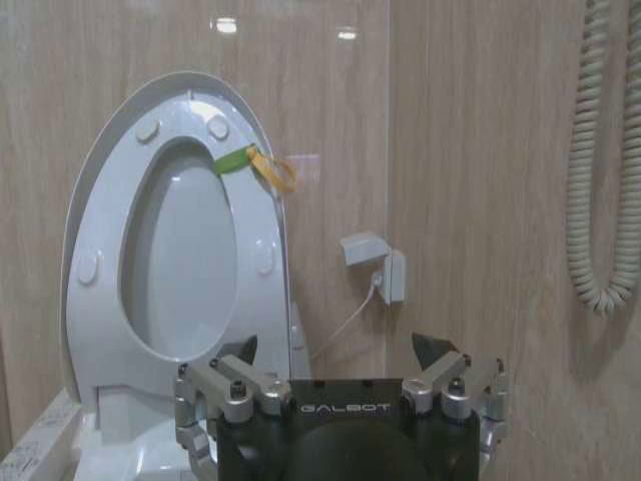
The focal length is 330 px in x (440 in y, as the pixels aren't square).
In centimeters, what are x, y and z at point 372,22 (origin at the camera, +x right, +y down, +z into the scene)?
(13.6, -45.8, 89.1)

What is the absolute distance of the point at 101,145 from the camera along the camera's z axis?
0.60 meters

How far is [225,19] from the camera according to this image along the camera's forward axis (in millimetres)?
862

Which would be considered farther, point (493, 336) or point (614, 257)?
point (493, 336)

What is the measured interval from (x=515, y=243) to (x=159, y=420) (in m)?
0.63

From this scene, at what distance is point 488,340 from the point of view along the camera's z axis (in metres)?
0.47

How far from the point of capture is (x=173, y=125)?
616mm

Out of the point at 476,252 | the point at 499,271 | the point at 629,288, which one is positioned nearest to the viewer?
the point at 629,288

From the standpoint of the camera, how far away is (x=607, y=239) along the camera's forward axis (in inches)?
10.79

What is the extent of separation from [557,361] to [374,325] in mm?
624

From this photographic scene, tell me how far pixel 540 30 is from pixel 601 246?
8.22 inches

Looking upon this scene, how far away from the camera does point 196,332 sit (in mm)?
616

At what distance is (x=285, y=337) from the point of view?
0.56m

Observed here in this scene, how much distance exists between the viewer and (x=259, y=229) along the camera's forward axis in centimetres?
57.6

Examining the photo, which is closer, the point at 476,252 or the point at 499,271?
the point at 499,271

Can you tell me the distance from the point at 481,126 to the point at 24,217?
3.562 feet

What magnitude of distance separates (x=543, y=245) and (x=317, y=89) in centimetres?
68.0

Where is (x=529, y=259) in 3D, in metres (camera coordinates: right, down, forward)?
(0.252, 0.015, 0.389)

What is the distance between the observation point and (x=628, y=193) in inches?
10.10

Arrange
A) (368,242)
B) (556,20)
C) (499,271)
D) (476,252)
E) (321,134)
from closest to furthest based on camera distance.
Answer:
(556,20) → (499,271) → (476,252) → (368,242) → (321,134)

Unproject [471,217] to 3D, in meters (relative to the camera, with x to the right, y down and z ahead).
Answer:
(0.237, -0.030, 0.513)

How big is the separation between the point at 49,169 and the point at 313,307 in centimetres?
75.6

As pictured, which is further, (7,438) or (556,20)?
(7,438)
